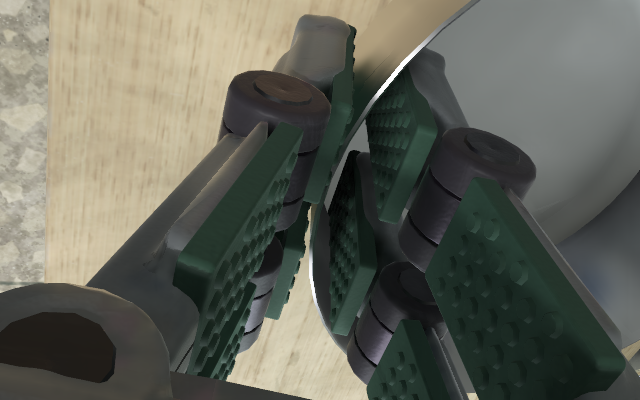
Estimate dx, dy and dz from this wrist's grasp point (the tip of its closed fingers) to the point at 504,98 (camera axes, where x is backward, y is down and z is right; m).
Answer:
(-0.036, -0.020, 0.049)

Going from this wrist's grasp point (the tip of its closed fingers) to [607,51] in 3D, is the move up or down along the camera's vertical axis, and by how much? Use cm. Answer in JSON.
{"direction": "up", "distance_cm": 3.4}

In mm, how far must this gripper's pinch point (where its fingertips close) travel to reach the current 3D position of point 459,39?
51

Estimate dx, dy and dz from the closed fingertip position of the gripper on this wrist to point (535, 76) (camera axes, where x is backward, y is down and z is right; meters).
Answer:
(-0.034, -0.026, 0.057)

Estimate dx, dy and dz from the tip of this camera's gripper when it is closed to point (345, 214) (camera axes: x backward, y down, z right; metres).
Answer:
(-0.002, 0.012, 0.001)

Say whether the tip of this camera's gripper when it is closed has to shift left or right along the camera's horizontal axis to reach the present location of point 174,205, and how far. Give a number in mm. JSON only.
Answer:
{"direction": "left", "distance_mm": 21}

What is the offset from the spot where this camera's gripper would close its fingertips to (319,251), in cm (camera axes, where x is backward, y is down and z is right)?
(-1.6, 2.2, -0.5)

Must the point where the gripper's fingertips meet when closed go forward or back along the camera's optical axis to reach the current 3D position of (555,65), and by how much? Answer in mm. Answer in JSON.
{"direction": "forward", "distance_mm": 34}

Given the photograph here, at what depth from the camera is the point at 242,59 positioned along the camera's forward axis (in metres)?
0.358

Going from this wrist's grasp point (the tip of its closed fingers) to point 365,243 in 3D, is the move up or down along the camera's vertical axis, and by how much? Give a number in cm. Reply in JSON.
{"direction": "down", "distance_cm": 1.8}

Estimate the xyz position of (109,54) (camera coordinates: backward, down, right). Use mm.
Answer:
(-339, -86, -125)

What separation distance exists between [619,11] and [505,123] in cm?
4.2

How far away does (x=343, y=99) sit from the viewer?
3.62 inches

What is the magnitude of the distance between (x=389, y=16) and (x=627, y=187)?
0.116m

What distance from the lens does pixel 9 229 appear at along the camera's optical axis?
1446 mm

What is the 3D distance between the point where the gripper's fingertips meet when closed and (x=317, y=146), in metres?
0.042

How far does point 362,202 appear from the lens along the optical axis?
0.414ft

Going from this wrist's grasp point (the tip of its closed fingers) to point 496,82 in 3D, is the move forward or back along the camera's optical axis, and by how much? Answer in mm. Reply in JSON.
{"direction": "forward", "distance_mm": 32}

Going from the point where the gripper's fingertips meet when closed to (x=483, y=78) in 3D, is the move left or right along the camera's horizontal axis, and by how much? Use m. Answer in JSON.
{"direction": "right", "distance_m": 0.041}

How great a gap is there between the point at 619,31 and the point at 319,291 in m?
0.112
